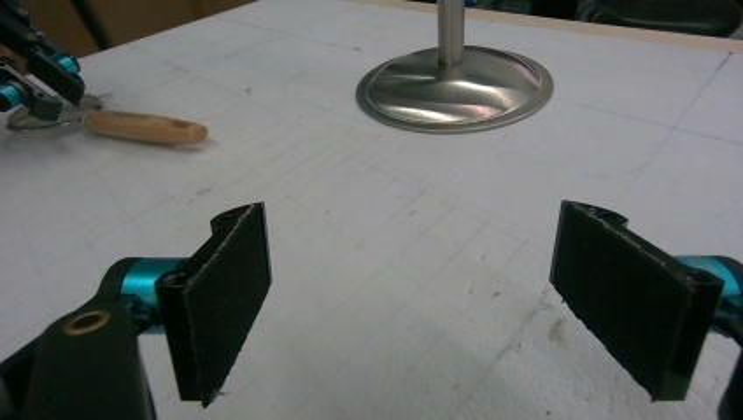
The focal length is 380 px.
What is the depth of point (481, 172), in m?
0.211
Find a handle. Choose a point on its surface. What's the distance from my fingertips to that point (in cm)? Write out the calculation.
Where the fingertips would meet: pixel (401, 231), depth ≈ 11.2 cm
Handle: pixel (146, 128), depth ≈ 27.0 cm
Forward = object depth − fingertip depth = 27.0 − 11.2 = 15.8 cm
Right of the fingertips ≈ -16.9 cm
Down from the fingertips ≈ -6.4 cm
Straight-line distance = √(forward² + right² + down²) = √(15.8² + (-16.9)² + (-6.4)²) = 24.0 cm
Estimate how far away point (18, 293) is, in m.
0.185
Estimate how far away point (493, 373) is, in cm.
12.9
